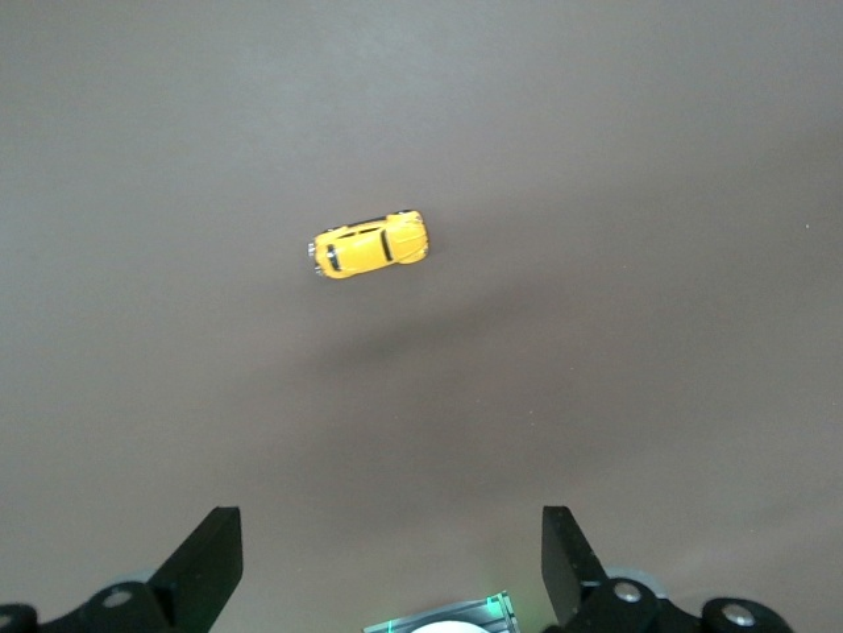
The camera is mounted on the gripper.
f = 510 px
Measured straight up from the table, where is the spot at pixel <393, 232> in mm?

27 millimeters.

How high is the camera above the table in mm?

494 millimeters.

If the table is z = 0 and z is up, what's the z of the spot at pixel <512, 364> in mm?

0 millimeters.

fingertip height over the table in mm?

359 millimeters.

